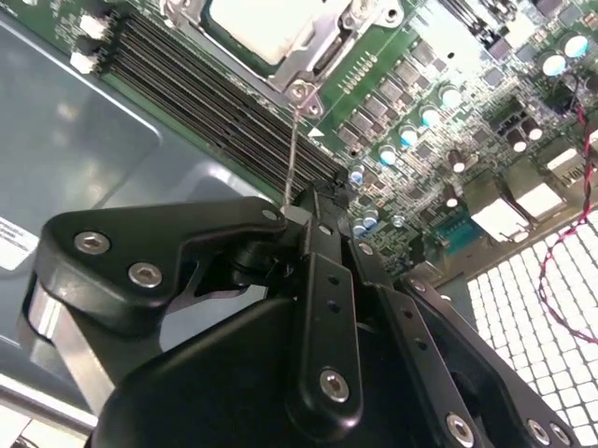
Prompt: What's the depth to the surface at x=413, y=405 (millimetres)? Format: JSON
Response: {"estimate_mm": 69}

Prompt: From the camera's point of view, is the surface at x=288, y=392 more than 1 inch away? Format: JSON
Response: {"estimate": true}

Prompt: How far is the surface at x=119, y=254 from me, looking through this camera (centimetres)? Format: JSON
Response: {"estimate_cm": 7.1}

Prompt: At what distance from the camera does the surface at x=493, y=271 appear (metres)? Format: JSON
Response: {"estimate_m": 0.187}

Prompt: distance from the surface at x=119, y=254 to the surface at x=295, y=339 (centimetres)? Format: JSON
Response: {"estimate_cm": 3.8}

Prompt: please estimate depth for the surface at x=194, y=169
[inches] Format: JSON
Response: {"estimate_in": 8.3}

